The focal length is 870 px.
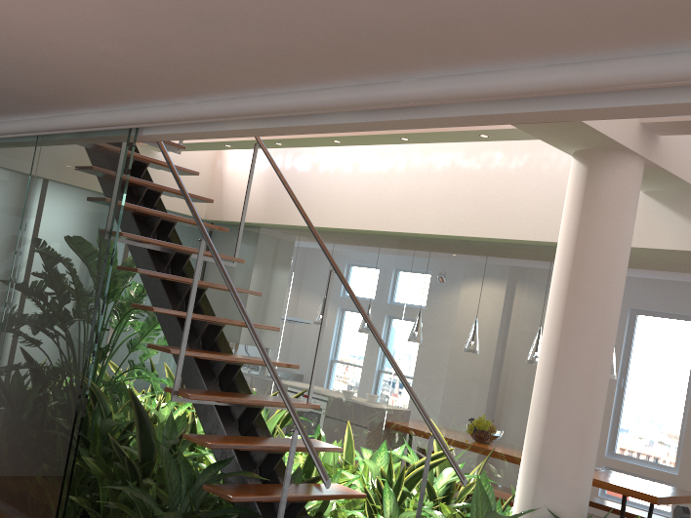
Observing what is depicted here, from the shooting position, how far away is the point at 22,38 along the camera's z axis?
2.95 metres

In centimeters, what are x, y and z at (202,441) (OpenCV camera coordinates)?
(-59, 75, 354)

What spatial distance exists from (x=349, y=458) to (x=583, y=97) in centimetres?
354

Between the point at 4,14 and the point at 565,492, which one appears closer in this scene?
the point at 4,14

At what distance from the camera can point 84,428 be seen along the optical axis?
204 inches

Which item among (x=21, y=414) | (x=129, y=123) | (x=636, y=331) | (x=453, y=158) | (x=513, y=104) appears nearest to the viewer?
(x=513, y=104)

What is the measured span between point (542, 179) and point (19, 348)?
3.02 meters

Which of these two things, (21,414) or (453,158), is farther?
(453,158)

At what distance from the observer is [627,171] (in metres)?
3.90

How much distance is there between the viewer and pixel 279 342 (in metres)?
6.70

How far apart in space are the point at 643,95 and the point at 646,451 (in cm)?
790

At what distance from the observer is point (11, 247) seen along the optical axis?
4555mm

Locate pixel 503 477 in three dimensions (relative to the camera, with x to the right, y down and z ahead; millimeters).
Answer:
(934, 1295, 5071)

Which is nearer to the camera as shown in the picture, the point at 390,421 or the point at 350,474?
the point at 350,474

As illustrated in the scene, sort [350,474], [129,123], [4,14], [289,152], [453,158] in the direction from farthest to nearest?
[289,152]
[453,158]
[350,474]
[129,123]
[4,14]

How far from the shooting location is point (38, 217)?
4388 millimetres

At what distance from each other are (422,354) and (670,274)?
3.07 meters

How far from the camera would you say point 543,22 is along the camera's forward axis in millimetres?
1991

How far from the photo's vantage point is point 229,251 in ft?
24.1

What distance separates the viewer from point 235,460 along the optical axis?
3757mm

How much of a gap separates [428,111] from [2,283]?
9.25 feet

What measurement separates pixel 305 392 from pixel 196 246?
6.10 ft

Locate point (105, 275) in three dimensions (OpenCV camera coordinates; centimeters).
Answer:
(-107, 8, 389)
